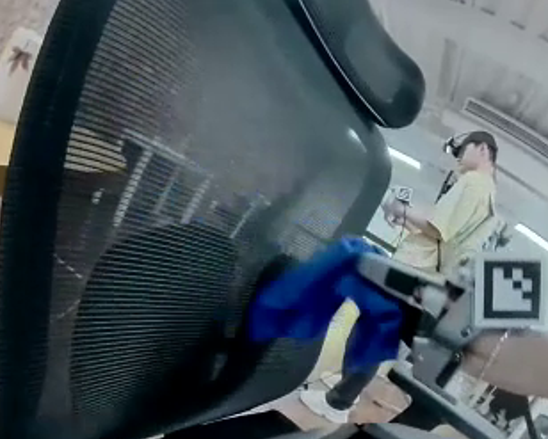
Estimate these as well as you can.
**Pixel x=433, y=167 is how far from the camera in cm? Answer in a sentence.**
Pixel x=433, y=167 appears at a camera distance of 415.3 centimeters.

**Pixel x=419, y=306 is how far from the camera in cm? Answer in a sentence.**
Pixel x=419, y=306 appears at a camera distance of 21.6 centimeters.

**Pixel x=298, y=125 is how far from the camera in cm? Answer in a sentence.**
Pixel x=298, y=125 appears at a camera distance of 31.6 centimeters.

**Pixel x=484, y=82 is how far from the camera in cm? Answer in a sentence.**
Pixel x=484, y=82 appears at a camera distance of 208.5 centimeters.

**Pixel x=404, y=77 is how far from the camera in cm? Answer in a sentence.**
Pixel x=404, y=77 appears at a camera distance of 39.7 centimeters.

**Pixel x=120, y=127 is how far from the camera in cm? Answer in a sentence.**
Pixel x=120, y=127 appears at a camera distance of 20.6 centimeters.

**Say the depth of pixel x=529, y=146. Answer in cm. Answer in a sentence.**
Pixel x=529, y=146 is at a depth of 184.2 centimeters.

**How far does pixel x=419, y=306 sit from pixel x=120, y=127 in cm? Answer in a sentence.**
The distance separating pixel x=120, y=127 and pixel x=419, y=306 is roughly 29.4 centimeters.

